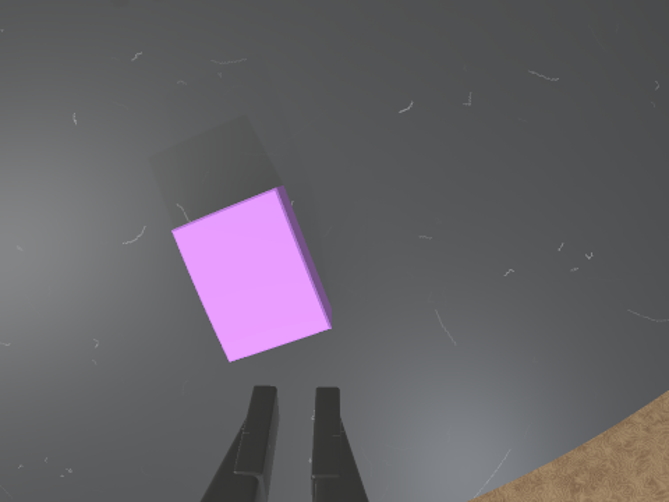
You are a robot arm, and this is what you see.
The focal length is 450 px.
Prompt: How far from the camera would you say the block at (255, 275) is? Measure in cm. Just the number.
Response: 20.8

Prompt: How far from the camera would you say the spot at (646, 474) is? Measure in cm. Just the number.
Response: 46.3

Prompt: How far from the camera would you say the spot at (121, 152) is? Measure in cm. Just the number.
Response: 22.6

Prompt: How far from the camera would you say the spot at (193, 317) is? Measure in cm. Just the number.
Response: 24.4

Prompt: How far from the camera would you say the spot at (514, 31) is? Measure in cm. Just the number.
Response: 21.4

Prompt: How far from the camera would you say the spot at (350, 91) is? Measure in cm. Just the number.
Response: 22.1

